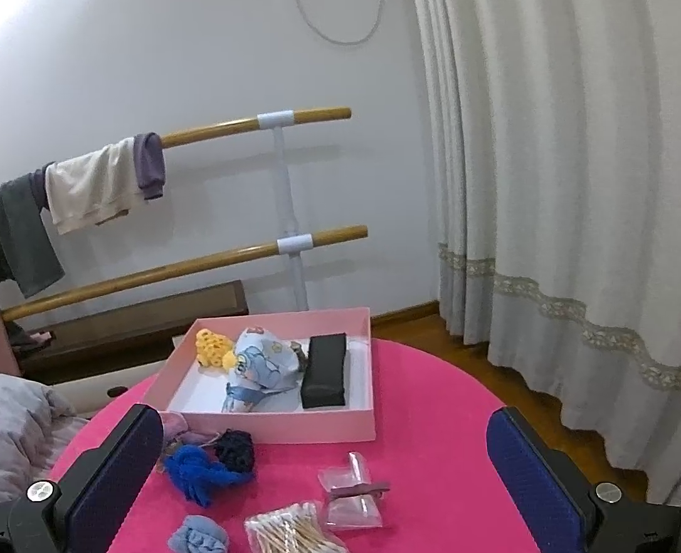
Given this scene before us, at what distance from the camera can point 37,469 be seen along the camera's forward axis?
18.72 inches

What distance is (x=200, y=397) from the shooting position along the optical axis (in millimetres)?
490

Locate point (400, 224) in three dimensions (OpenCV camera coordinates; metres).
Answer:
(0.309, -0.269, 1.973)

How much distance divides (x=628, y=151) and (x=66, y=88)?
2.017m

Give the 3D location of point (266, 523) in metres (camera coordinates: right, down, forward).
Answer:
(-0.061, 0.210, 0.277)

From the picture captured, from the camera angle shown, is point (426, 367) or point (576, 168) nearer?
point (426, 367)

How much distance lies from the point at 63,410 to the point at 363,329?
0.696 meters

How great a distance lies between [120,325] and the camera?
141.4cm

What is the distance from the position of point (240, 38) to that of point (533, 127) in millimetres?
1220

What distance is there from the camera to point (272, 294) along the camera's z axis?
1.829 meters

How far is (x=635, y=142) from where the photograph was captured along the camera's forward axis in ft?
2.514

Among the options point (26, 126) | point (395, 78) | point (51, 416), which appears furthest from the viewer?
point (395, 78)

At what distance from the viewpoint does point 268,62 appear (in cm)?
148.1

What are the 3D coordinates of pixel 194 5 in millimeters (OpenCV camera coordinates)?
(-600, -1176, 1273)

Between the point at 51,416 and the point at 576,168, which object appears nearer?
the point at 51,416

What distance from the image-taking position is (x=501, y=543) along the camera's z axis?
0.253 metres

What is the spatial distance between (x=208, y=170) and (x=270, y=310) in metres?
0.726

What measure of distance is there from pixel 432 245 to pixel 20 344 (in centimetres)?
210.9

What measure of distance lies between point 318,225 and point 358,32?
964 mm

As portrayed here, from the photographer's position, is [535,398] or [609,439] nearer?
[609,439]

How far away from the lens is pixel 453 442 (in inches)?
14.95

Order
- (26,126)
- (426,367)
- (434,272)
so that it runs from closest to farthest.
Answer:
(426,367) → (26,126) → (434,272)

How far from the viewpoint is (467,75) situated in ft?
4.253
